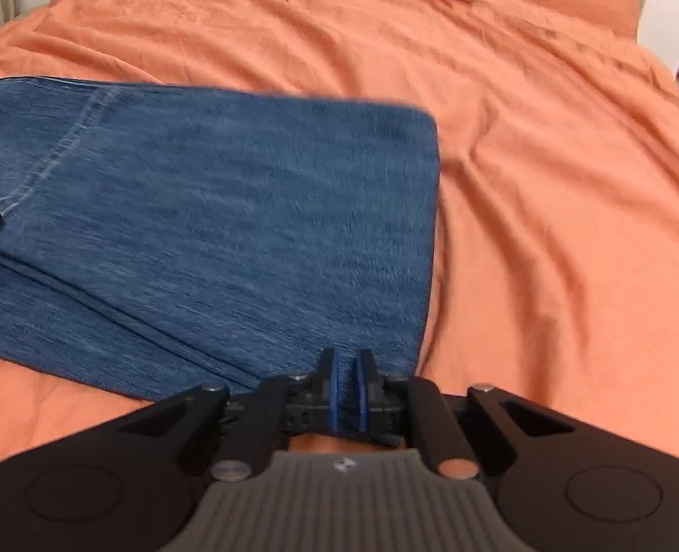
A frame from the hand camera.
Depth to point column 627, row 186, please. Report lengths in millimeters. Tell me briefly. Around 251 mm.
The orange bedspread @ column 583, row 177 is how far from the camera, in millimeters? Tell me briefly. Somewhere near 251 mm.
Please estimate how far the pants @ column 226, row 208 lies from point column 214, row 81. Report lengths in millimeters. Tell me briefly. 174 mm or so.
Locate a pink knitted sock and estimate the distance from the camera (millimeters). I don't see a pink knitted sock.
